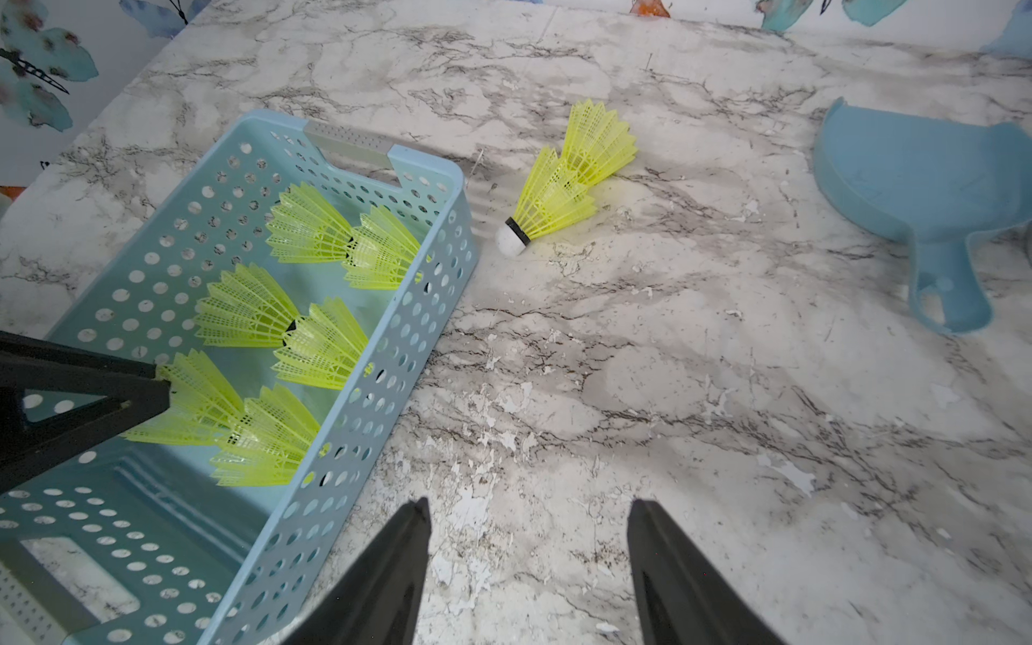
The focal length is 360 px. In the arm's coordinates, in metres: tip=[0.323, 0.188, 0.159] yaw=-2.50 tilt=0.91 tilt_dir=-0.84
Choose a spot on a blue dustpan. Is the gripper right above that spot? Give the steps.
Blue dustpan: pixel (930, 182)
Where the gripper would land: (546, 512)
Error right in the image ≈ 0.300 m
Error up in the image ≈ 0.216 m
Image right, in the arm's axes = (cos(yaw), sin(yaw)) = (cos(-2.50), sin(-2.50)) = (-0.801, -0.598)
Image up, in the arm's axes = (-sin(yaw), cos(yaw)) = (0.598, -0.801)
Move = error right × image right + error up × image up = 0.300 × (-0.801, -0.598) + 0.216 × (0.598, -0.801) = (-0.111, -0.352) m
Goal = tip + move = (0.323, 0.188) + (-0.111, -0.352) = (0.212, -0.164) m
Length of the move = √((-0.111)² + (-0.352)²) = 0.369 m
Lined up (within 0.02 m)? 0.369 ≥ 0.02, so no
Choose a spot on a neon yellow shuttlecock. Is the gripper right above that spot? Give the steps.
Neon yellow shuttlecock: pixel (249, 312)
Where the gripper would land: (546, 512)
Error right in the image ≈ -0.212 m
Error up in the image ≈ 0.119 m
Image right, in the arm's axes = (cos(yaw), sin(yaw)) = (cos(-2.50), sin(-2.50)) = (-0.801, -0.598)
Image up, in the arm's axes = (-sin(yaw), cos(yaw)) = (0.598, -0.801)
Move = error right × image right + error up × image up = -0.212 × (-0.801, -0.598) + 0.119 × (0.598, -0.801) = (0.241, 0.031) m
Goal = tip + move = (0.323, 0.188) + (0.241, 0.031) = (0.564, 0.219) m
Length of the move = √(0.241² + 0.031²) = 0.243 m
Lined up (within 0.02 m)? 0.243 ≥ 0.02, so no
